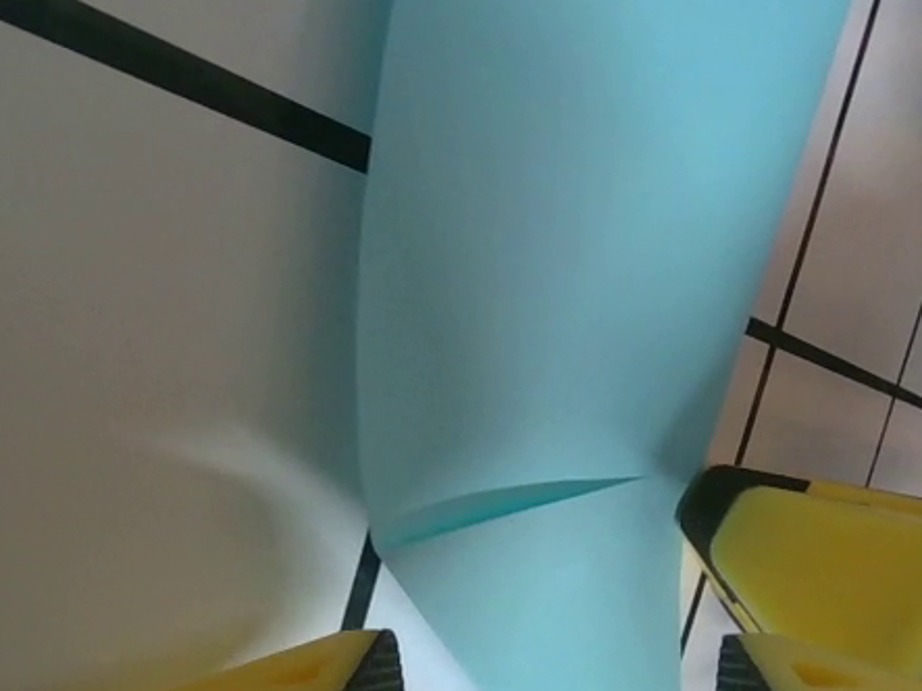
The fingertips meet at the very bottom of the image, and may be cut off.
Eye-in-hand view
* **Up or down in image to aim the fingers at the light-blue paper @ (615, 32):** up
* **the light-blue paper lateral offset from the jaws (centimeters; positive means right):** +0.8
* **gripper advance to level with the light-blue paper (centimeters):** 5.4
